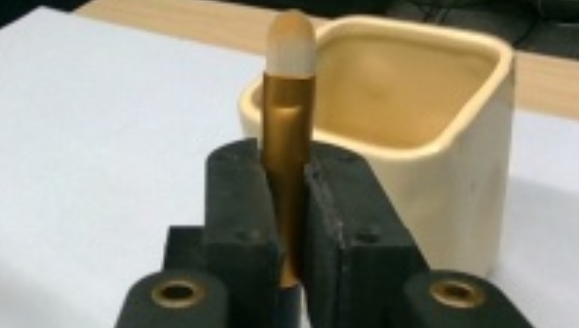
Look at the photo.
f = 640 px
estimated 3D distance, the cup at 405,118 to the point at 109,127 (metres): 0.230
estimated 3D distance, the point at 65,235 to the point at 21,45 (metres): 0.287
estimated 3D distance, the point at 402,68 to the point at 165,98 (metres): 0.232
estimated 3D distance, the point at 574,300 to the point at 419,95 (metres): 0.107
deeper of the cup at 405,118 and the point at 21,45: point at 21,45
the point at 419,95 camera range (metres): 0.275
the point at 402,68 camera range (metres): 0.272
depth of the point at 109,127 (metres): 0.435
